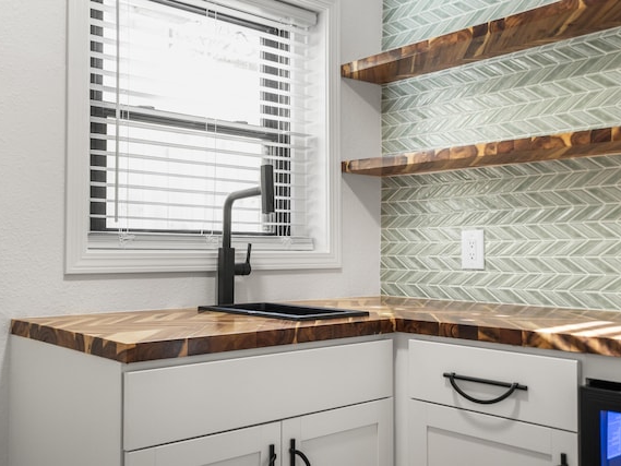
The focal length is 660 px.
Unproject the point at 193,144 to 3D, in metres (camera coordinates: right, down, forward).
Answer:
(-0.40, -0.30, 2.23)

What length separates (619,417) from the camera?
55.2 inches

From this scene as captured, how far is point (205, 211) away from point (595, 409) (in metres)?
1.35

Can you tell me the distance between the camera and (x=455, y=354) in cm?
172

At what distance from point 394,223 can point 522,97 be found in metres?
0.70

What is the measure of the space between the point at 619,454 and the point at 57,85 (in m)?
1.70

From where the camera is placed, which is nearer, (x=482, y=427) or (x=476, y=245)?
(x=482, y=427)

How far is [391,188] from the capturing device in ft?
8.76

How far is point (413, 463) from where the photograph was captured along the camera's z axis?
6.06ft

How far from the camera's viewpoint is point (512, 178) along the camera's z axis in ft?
7.45

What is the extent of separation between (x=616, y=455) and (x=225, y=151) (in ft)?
4.87

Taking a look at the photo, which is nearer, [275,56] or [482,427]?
[482,427]

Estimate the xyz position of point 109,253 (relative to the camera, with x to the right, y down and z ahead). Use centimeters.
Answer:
(-59, 6, 193)

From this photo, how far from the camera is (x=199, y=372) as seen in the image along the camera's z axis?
4.73 ft

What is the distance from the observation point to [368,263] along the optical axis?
8.70ft

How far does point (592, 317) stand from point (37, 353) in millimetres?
1516

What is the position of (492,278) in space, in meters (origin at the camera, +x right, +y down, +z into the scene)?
(0.65, 0.16, 2.32)

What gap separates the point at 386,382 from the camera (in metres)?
1.88

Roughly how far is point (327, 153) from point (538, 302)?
3.08ft

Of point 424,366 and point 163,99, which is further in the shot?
point 163,99

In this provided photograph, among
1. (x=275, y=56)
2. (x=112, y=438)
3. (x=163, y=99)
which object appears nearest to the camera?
(x=112, y=438)

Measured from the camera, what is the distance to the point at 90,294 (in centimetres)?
189

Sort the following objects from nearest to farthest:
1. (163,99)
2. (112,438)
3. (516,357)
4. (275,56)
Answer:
(112,438) < (516,357) < (163,99) < (275,56)
